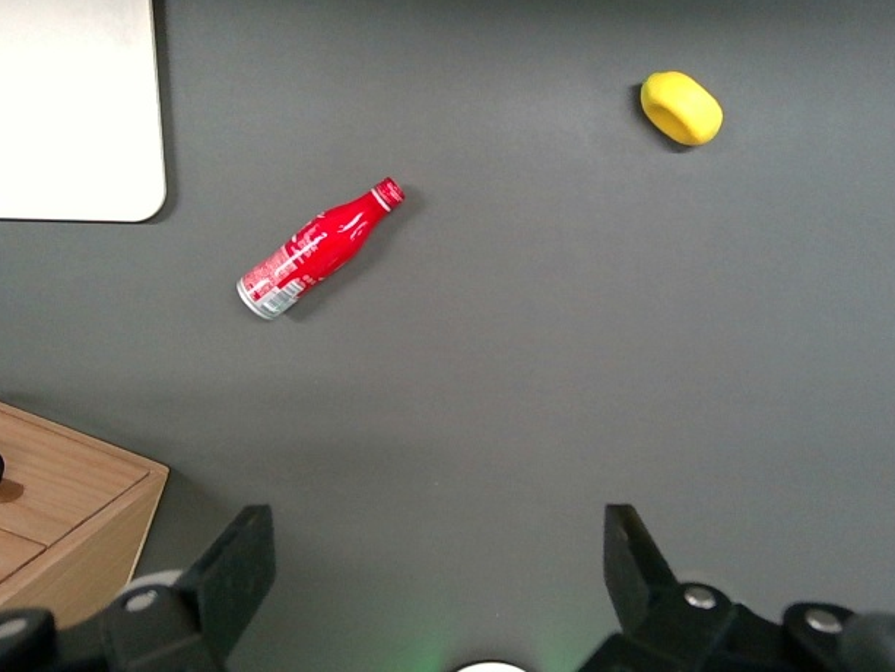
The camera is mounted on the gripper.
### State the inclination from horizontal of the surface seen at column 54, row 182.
about 1°

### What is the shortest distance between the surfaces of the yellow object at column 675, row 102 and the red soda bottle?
about 249 millimetres

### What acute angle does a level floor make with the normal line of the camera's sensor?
about 79°

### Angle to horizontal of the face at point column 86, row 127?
about 0°

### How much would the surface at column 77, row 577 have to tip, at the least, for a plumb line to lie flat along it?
about 5°

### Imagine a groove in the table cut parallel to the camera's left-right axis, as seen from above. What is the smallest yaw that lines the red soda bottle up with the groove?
about 37°

